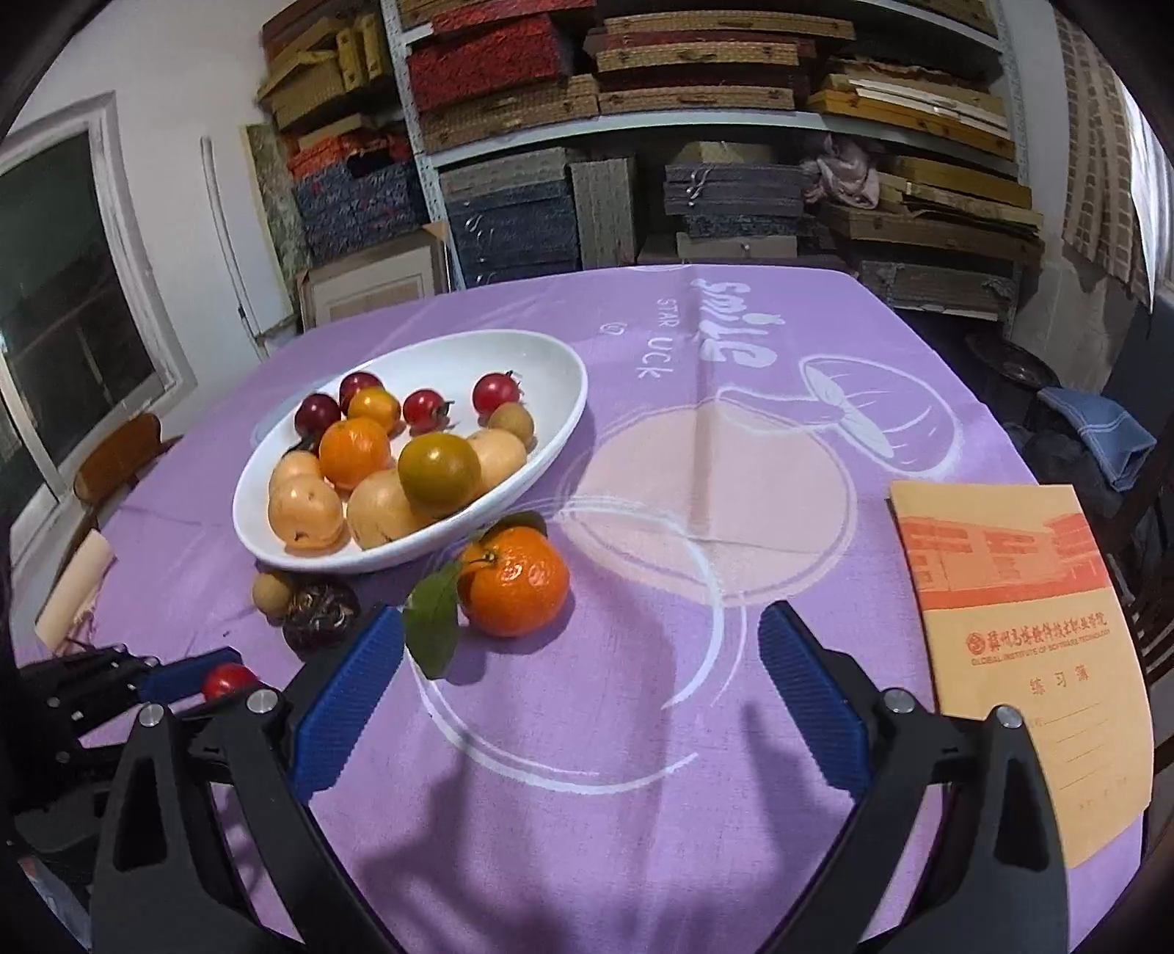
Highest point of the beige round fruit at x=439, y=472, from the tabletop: 0.063 m
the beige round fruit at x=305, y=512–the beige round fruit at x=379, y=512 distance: 0.053 m
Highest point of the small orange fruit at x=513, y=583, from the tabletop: 0.040 m
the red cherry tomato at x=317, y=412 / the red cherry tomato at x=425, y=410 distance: 0.097 m
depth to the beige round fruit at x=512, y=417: 0.251 m
